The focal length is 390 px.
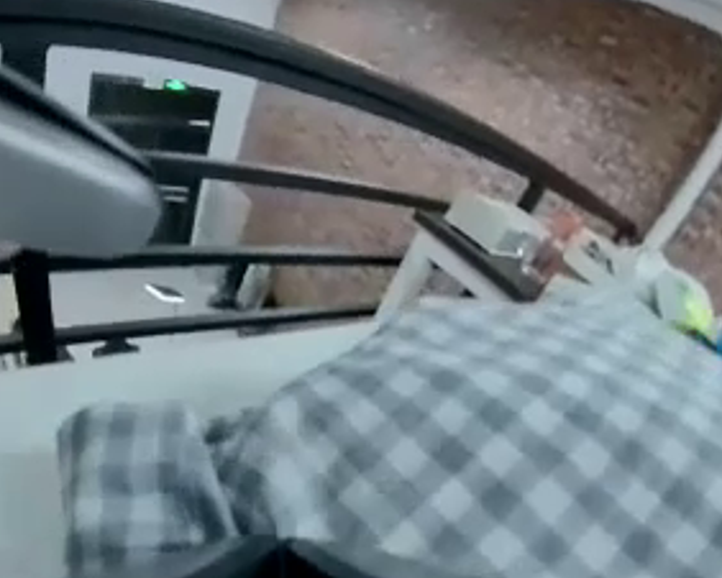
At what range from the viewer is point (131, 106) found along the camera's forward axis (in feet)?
15.545

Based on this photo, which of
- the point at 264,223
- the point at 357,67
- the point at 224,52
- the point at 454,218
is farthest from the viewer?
the point at 264,223

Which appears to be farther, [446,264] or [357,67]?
[446,264]

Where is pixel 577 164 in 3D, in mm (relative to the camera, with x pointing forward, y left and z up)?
(2693, -1553, 906)

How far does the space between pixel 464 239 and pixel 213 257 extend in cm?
53.7

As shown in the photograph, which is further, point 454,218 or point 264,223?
point 264,223

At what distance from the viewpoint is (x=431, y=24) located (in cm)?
353.7

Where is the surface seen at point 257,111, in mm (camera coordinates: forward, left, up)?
(5935, 1563, 2905)

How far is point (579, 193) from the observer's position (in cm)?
154.3

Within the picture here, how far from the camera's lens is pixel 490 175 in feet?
10.496

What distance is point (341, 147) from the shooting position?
4509 millimetres

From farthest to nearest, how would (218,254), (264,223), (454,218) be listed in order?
1. (264,223)
2. (454,218)
3. (218,254)

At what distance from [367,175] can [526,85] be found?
1.826 m

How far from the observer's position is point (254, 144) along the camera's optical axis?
5.995 meters

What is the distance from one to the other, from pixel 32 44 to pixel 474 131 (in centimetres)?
89.3

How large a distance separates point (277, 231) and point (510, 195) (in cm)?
327.0

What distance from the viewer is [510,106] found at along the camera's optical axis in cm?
304.3

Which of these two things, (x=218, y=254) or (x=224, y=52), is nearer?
(x=224, y=52)

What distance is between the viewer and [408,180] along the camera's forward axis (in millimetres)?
3816

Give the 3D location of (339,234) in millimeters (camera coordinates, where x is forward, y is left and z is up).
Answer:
(4476, 240, 633)

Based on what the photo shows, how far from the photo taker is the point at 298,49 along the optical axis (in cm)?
57.8

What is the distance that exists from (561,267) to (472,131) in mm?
381

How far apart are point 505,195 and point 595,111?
91.1 cm
